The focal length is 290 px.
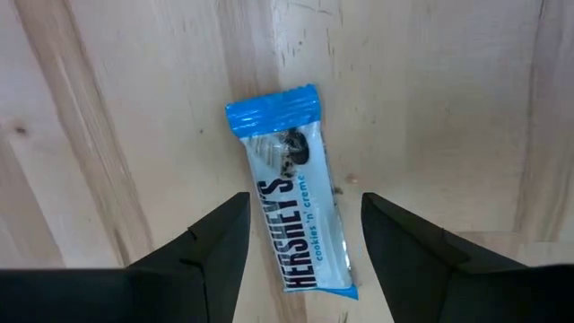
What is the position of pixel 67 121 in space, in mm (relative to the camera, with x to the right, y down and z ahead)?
(-94, -16, 125)

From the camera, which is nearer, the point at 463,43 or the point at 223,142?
the point at 463,43

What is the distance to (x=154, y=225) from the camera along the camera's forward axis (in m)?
0.138

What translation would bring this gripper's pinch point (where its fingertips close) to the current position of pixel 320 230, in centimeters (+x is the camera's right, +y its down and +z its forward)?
(0.3, 0.9, 0.6)

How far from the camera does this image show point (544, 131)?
98 millimetres

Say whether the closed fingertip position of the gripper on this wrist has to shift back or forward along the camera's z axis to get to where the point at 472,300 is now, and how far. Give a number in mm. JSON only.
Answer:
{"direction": "back", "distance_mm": 54}

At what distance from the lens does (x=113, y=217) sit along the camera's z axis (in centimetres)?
14.0

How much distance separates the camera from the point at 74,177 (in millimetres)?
135

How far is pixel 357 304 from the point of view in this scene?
136 mm

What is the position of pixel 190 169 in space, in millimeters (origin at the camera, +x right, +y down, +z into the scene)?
(-40, 4, 124)

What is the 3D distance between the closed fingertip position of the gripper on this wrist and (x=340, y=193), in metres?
0.015

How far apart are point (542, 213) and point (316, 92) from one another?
97 millimetres

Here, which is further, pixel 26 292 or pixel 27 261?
pixel 27 261

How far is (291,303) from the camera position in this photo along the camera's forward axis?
14.2 cm

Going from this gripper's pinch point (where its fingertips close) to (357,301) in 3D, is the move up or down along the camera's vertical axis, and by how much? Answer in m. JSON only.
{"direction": "down", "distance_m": 0.048}

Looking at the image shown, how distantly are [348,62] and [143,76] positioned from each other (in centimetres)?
7.8

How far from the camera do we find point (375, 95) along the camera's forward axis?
0.102 metres

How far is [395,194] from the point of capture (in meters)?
0.114

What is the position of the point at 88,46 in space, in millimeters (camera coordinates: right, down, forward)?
(-76, -44, 111)

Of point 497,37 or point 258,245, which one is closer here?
point 497,37

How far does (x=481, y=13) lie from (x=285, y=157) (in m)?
0.077

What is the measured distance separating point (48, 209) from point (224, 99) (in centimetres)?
11.2

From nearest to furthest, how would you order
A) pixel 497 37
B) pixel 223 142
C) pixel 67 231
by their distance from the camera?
pixel 497 37
pixel 223 142
pixel 67 231

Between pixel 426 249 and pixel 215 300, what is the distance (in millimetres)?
50

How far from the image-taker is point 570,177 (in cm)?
10.2

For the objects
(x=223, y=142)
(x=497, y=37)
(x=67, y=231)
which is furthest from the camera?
(x=67, y=231)

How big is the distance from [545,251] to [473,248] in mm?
77
